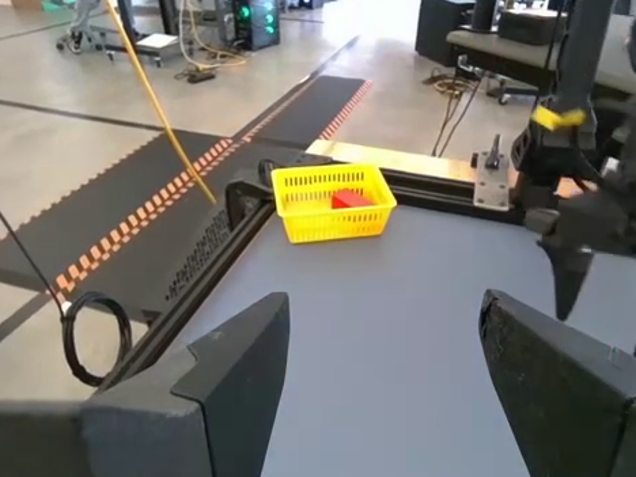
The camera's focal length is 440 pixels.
Q: I need to know which is nearer the camera, the point at x=397, y=402 or the point at x=567, y=405.
A: the point at x=567, y=405
Q: Please report the distance between the lens and the point at x=451, y=165.
A: about 74.3cm
Q: Estimate the real-world distance between the point at x=340, y=325 and the point at x=397, y=402.
A: about 10.6cm
Q: In this picture, how far from the camera is the point at x=241, y=375?
A: about 7.3cm
Q: the depth at the point at x=340, y=325?
A: about 47.2cm
Q: Does the point at x=169, y=82 lie farther from the camera than the point at x=132, y=341?
A: yes
Q: Say how far the point at x=169, y=82 is from the point at x=451, y=165.
A: about 353.2cm
